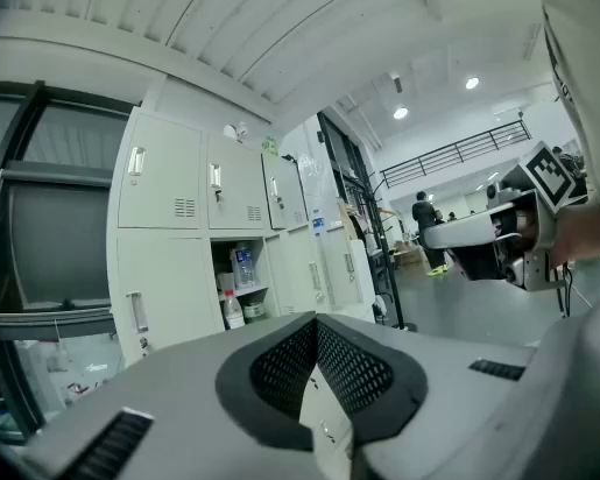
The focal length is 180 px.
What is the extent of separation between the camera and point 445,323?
1.335 meters

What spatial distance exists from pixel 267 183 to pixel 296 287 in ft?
1.667

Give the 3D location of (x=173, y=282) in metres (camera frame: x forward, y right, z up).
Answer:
(0.466, -0.376, -0.130)

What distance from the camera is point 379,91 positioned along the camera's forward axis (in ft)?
11.011

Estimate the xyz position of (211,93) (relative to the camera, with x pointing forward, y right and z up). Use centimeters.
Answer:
(115.3, -79.9, 123.3)

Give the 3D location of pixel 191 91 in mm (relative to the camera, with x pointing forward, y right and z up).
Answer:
(1013, -899, 1149)

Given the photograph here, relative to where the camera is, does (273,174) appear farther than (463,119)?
No

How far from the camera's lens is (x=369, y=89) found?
330.6 centimetres

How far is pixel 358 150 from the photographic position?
5279mm

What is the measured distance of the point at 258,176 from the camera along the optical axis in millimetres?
810

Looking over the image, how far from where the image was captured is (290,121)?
5.367ft

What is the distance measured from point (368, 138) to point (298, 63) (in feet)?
16.650

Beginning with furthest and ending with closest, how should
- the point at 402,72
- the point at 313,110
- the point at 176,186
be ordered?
the point at 402,72 → the point at 313,110 → the point at 176,186

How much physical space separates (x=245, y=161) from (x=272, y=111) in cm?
125.6

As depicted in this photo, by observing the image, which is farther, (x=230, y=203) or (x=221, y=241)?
(x=221, y=241)

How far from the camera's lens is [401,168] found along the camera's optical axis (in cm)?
514.5

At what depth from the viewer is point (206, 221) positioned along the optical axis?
58.7cm

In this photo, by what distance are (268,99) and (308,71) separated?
511 mm

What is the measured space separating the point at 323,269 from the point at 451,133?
6.430m

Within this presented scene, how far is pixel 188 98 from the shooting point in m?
0.992

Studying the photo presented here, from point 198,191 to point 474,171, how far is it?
6.737 metres

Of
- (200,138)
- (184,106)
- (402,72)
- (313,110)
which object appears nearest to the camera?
(200,138)

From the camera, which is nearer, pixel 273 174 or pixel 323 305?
pixel 323 305
